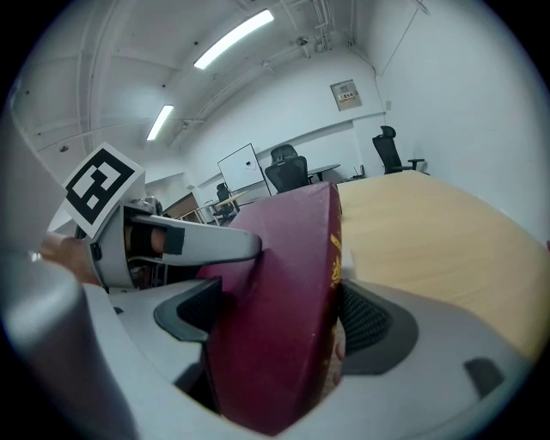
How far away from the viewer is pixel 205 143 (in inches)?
121.64

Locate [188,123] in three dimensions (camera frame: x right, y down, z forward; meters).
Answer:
(-2.433, -2.481, 2.567)

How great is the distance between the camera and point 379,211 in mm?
316

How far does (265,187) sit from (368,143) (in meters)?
2.420

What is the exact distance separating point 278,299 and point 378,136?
207.7cm

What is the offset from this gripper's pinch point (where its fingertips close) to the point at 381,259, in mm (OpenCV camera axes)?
(185, 22, 78)

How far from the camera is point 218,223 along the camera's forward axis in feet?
12.188

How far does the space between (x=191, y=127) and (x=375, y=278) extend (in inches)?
184.11

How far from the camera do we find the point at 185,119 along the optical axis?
2328 mm

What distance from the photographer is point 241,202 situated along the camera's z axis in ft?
11.896

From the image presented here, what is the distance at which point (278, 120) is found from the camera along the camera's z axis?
230.1 cm

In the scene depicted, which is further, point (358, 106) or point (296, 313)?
point (358, 106)

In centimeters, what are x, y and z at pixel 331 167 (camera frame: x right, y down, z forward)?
(85.8, -82.3, 200.1)

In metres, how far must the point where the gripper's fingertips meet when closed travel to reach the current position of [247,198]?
3.532

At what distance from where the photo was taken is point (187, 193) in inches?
167.69

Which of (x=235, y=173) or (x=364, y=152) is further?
(x=235, y=173)

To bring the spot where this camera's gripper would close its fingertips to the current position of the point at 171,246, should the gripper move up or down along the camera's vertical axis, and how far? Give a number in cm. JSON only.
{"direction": "up", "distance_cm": 3.2}

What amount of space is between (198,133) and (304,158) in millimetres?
3633

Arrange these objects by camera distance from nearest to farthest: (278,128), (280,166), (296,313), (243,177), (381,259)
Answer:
(296,313)
(381,259)
(280,166)
(278,128)
(243,177)

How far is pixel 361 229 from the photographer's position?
0.279 meters

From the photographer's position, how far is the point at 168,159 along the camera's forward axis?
314.5 centimetres

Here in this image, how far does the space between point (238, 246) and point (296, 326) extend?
0.070m

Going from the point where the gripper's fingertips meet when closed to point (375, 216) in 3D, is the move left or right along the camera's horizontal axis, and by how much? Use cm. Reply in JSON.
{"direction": "right", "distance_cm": 26.9}

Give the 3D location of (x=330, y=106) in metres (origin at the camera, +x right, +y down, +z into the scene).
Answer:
(0.927, -2.012, 1.862)

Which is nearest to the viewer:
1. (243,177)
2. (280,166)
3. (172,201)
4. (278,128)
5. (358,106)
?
(280,166)
